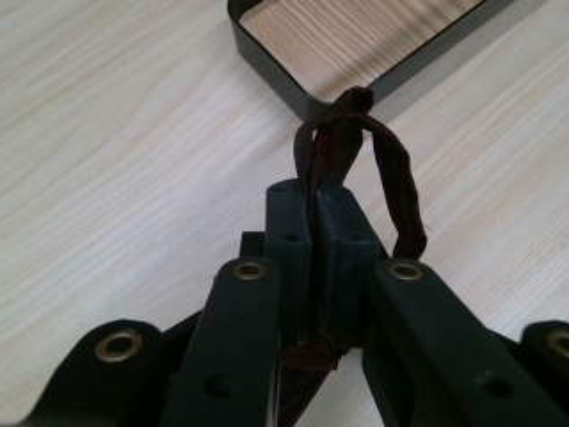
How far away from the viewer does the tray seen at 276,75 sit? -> 0.216 m.
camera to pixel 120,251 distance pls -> 0.208 m.
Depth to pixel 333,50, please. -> 0.232 m.
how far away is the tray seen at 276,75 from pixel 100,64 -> 0.118 m.
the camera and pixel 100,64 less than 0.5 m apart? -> Yep.
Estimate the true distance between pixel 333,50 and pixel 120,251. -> 0.169 m.
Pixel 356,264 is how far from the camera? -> 0.084 m.
